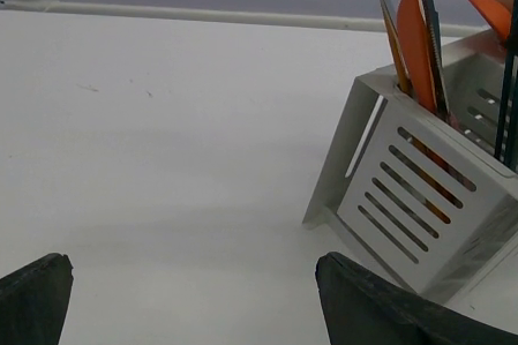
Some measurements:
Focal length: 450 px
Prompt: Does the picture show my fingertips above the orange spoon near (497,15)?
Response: No

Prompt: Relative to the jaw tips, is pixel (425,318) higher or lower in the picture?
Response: Lower

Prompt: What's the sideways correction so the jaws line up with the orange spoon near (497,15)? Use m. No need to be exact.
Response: Right by 0.16 m

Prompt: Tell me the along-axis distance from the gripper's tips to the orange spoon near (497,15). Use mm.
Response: 148 mm

